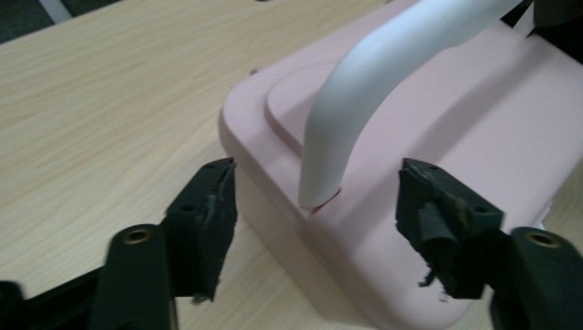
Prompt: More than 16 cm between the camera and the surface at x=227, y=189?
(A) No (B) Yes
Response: (A) No

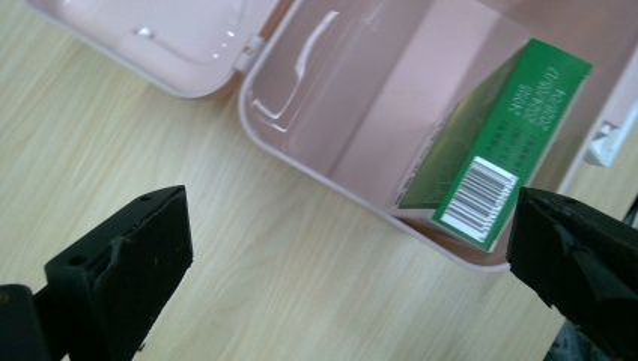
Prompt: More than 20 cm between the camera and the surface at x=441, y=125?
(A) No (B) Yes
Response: (B) Yes

